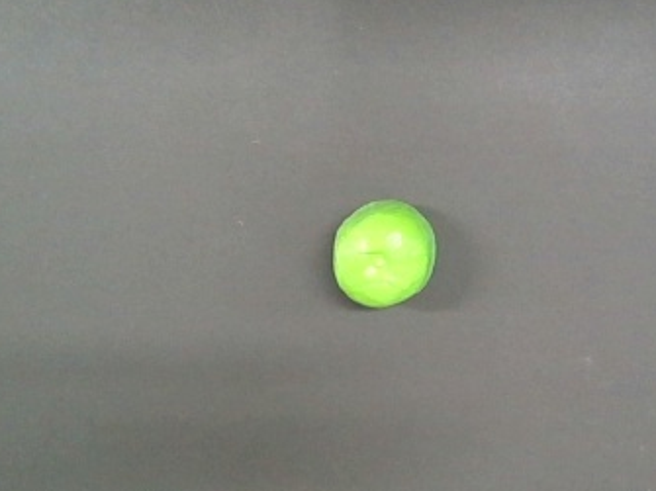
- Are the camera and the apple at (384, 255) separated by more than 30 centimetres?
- yes
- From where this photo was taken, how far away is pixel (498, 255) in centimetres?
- approx. 57.8 centimetres
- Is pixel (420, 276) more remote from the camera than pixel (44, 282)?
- no
